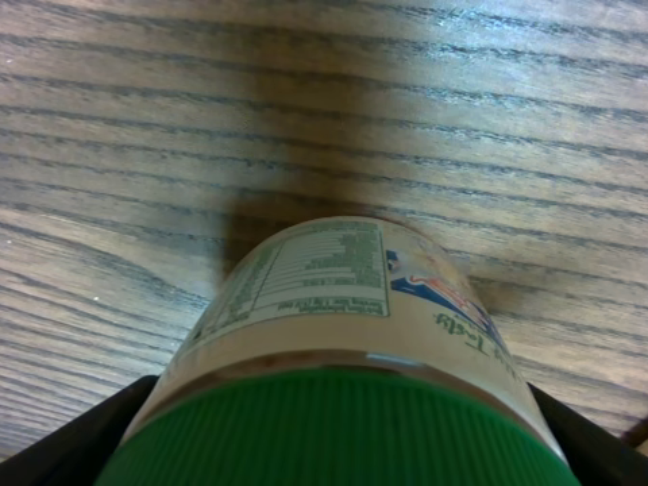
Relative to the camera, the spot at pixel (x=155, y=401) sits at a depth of 6 cm.
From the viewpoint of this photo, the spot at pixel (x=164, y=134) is 10 cm away.
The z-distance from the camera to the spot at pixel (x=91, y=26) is 10 cm.
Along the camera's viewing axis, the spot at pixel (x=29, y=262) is 12 cm out.
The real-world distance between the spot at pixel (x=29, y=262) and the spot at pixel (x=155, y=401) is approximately 8 cm.
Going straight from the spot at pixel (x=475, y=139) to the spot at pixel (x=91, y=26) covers 9 cm.
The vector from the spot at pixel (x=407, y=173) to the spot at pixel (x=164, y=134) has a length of 6 cm.
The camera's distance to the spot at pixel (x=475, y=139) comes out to 10 cm.
